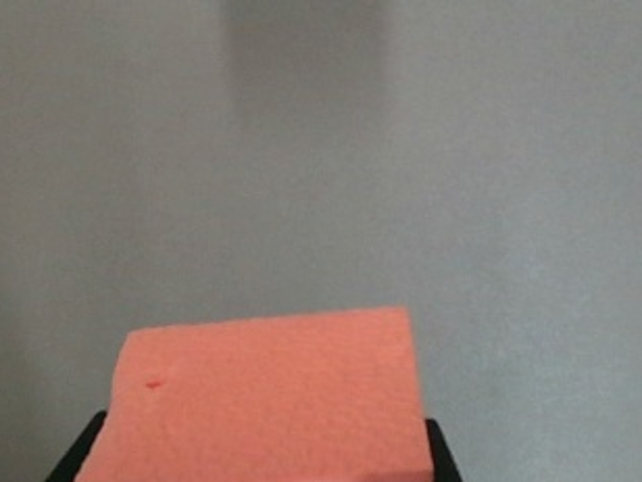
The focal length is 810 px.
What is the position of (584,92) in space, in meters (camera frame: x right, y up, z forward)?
(0.103, 0.058, 0.313)

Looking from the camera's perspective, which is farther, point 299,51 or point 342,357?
point 299,51

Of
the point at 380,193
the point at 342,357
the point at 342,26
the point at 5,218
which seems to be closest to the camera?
the point at 342,357

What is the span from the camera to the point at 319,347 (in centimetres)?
16.4

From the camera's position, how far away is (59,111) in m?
0.351

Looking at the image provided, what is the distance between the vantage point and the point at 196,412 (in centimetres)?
14.5

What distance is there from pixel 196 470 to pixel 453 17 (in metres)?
0.231

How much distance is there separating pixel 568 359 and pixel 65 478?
265 mm

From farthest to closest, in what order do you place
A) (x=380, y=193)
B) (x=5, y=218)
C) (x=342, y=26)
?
(x=5, y=218)
(x=380, y=193)
(x=342, y=26)

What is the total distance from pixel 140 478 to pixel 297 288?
23.6cm

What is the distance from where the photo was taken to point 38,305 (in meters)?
0.388

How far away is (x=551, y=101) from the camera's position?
1.039 feet

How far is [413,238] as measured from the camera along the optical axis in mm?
346

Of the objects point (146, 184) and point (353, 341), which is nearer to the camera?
point (353, 341)

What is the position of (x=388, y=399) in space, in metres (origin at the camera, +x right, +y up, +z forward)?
(0.012, -0.028, 0.145)

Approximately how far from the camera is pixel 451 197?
1.105ft

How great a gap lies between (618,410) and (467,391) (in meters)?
0.065

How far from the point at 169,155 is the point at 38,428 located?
165 mm

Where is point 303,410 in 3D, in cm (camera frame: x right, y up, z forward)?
(-0.3, -2.9, 14.4)

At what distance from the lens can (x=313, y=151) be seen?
0.339 metres

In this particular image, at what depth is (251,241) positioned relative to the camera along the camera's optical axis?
1.174ft

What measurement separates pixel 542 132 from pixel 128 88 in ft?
0.571

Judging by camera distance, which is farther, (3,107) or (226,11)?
(3,107)
